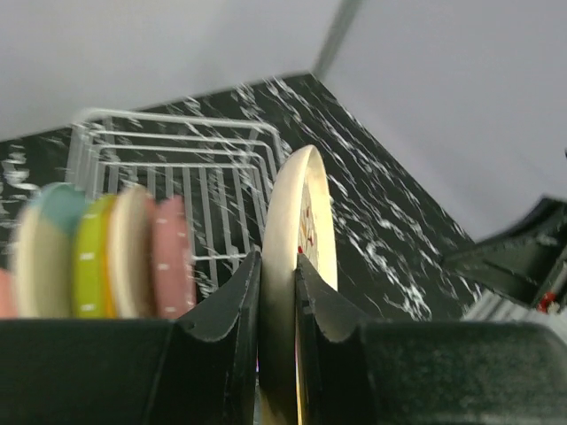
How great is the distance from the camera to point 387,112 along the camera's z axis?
85.1cm

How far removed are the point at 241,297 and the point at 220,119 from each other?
713mm

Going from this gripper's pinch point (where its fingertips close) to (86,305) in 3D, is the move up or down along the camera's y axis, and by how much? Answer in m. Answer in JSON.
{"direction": "down", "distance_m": 0.065}

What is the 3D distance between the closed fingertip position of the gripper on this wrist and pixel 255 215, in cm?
49.9

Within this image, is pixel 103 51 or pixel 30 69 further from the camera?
pixel 103 51

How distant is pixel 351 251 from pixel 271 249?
21.81 inches

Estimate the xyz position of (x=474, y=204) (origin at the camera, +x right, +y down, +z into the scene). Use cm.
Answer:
(42.9, -2.6, 77.5)

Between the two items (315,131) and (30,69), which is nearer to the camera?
(30,69)

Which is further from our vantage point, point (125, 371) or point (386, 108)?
point (386, 108)

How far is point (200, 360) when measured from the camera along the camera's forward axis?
41mm

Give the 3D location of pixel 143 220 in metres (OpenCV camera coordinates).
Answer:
(-0.163, 0.005, 0.397)

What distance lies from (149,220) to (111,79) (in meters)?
0.347

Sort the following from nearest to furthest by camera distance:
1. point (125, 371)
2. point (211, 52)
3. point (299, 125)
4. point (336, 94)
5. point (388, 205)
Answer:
point (125, 371)
point (211, 52)
point (388, 205)
point (299, 125)
point (336, 94)

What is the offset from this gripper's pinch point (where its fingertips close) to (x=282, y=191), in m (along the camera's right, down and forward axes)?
(0.001, -0.030, 0.003)

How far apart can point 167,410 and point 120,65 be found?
2.260 ft

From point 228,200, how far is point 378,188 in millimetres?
352

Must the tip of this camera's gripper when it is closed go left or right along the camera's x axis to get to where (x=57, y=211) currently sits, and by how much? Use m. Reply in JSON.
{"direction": "left", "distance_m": 0.241}

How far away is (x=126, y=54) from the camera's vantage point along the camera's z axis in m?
0.588

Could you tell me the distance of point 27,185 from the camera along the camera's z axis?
542 millimetres

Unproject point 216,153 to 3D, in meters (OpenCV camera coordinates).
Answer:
(-0.136, -0.125, 0.692)

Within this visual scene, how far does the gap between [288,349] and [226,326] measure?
5.2cm

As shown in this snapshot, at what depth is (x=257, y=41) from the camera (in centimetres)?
75.3

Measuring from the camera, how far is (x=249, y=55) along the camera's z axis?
30.42 inches

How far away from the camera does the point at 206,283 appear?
21.46 inches

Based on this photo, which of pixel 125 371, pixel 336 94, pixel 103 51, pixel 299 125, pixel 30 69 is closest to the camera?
pixel 125 371

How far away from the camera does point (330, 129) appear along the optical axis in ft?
2.781

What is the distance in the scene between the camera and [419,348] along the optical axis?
33 millimetres
